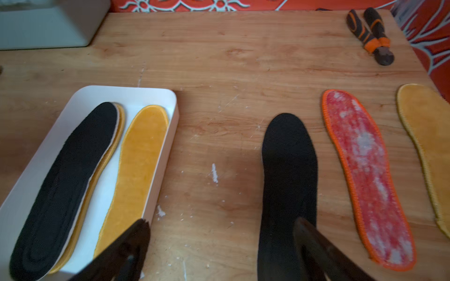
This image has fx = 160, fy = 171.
If the black insole at [289, 159] should be pushed toward the yellow insole at [141, 147], do the fingers go on its right or left side in the camera image? Return JSON. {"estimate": "right"}
To help someone find the black insole at [289, 159], should I tell them to look right of the yellow insole at [141, 147] in the image? Return JSON. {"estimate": "yes"}
